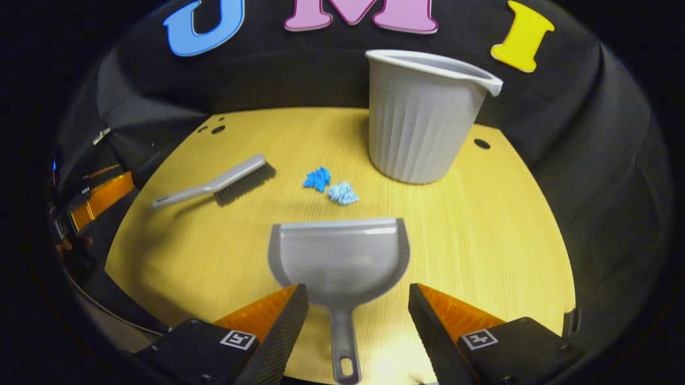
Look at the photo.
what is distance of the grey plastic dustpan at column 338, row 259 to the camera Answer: Roughly 29 centimetres
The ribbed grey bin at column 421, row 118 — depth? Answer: Roughly 28 centimetres
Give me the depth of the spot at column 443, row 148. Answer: Roughly 32 centimetres
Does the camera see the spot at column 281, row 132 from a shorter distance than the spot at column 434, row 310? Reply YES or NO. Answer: NO
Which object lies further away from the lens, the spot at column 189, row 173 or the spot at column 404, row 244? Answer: The spot at column 189, row 173
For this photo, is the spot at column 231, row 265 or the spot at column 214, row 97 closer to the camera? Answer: The spot at column 231, row 265
